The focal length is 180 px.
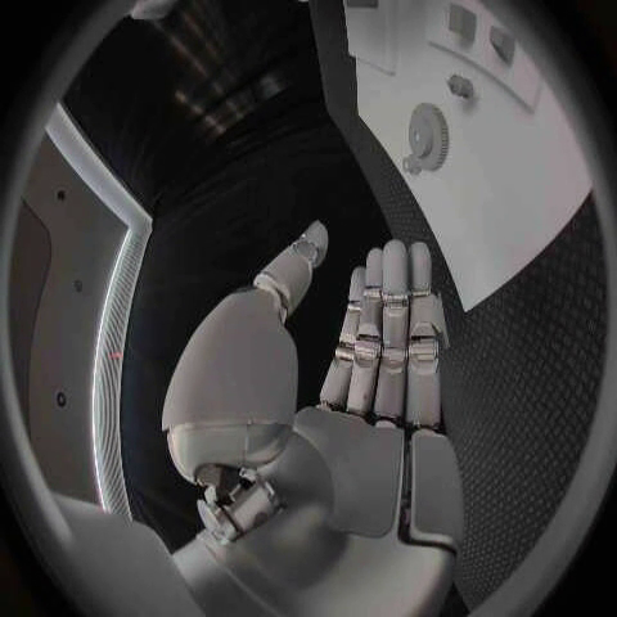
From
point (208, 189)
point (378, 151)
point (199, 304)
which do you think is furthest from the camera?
point (208, 189)

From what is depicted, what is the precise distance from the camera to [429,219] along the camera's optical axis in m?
0.18

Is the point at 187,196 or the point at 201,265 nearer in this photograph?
the point at 201,265

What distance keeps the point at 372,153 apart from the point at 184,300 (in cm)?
112.4

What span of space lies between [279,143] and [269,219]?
28.47 inches

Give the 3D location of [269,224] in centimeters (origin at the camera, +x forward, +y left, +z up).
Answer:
(96.7, 24.7, 39.6)

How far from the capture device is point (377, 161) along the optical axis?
0.30 meters

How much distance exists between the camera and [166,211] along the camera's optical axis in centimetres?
132.8

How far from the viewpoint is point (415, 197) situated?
7.82 inches

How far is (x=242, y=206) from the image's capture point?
1.07 m

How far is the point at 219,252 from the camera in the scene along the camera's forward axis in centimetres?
97.6

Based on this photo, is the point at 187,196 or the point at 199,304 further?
the point at 187,196

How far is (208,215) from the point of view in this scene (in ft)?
3.69

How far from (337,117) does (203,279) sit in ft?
3.15

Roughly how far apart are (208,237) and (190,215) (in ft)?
1.35

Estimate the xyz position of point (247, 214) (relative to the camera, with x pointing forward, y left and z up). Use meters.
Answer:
(1.039, 0.419, 0.496)

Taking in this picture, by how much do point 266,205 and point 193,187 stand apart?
3.278 feet

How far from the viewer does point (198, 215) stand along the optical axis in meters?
1.15

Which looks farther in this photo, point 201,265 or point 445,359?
point 201,265

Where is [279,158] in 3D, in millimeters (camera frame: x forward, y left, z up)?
(1156, 246, 934)

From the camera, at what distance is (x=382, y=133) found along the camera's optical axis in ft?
0.75

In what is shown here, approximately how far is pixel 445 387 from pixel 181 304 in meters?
1.24

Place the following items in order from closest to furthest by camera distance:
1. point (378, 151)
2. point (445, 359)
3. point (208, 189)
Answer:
1. point (445, 359)
2. point (378, 151)
3. point (208, 189)
